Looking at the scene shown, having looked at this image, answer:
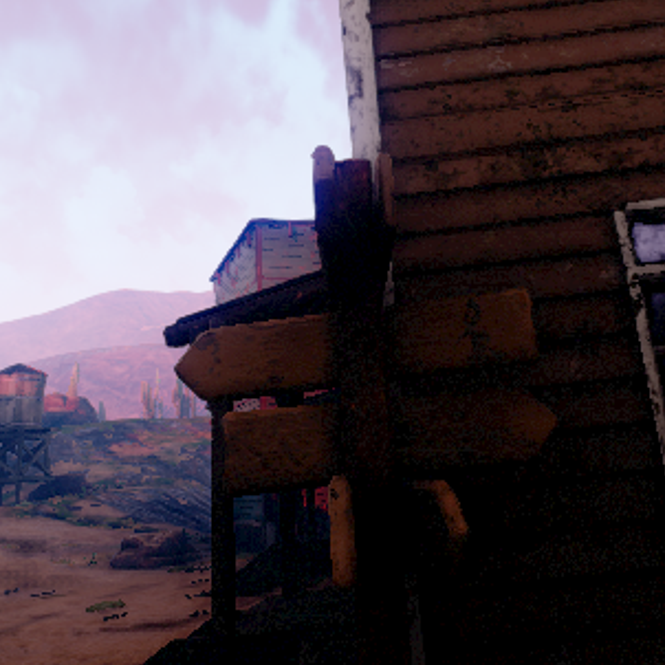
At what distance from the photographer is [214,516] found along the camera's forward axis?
6.54 m

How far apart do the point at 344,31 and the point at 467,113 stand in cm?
89

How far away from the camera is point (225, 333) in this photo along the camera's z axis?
2807mm

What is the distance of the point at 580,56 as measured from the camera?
11.9 feet

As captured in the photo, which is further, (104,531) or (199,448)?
(199,448)

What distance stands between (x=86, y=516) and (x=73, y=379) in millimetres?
33172

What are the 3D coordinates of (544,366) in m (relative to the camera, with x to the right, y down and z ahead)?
(1.05, 0.16, 3.42)

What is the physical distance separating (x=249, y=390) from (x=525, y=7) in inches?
106

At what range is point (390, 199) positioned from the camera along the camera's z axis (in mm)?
2165

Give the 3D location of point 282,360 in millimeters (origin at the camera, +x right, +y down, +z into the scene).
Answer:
(-171, 87, 2725)

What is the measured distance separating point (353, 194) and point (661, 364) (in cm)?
193

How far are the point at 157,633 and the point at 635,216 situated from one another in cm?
1158

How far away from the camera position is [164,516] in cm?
3880

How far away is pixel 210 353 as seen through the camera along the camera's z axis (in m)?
2.81

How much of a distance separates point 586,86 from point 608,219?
78 centimetres

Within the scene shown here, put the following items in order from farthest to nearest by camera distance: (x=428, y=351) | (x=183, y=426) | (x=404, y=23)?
1. (x=183, y=426)
2. (x=404, y=23)
3. (x=428, y=351)

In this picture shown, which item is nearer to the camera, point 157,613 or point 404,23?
point 404,23

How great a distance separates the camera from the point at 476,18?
3801 millimetres

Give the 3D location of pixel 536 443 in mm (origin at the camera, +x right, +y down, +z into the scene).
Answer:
(744, 392, 2556)

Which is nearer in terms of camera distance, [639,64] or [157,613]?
[639,64]

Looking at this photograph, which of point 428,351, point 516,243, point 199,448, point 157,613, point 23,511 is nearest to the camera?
point 428,351

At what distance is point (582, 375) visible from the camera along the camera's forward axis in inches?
133

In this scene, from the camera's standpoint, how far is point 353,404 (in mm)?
2477
